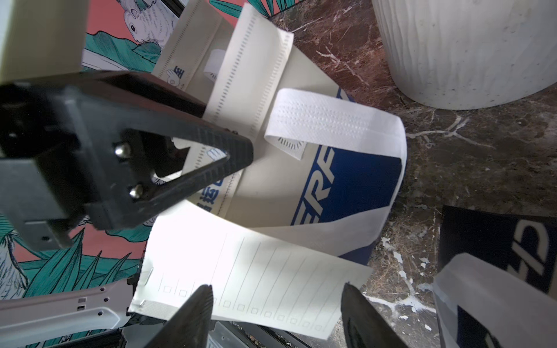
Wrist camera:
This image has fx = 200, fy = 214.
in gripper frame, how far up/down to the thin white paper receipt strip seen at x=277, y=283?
down 3.2 centimetres
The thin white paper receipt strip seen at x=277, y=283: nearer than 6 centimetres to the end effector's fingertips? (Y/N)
Y
